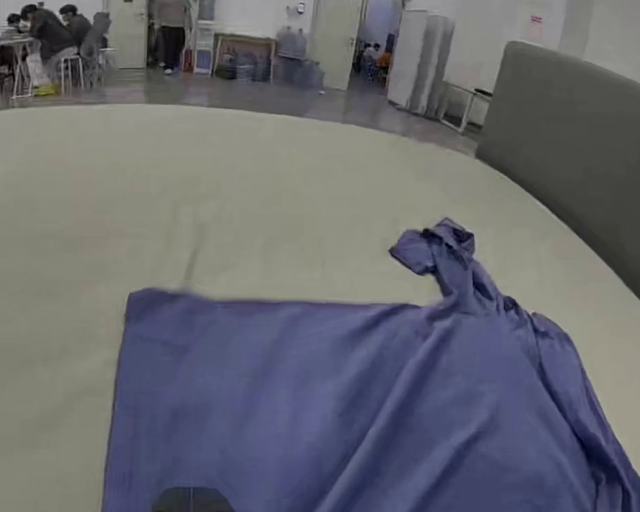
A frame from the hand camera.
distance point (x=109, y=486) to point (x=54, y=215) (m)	0.4
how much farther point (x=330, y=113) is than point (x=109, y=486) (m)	4.7
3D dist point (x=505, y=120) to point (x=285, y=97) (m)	4.5
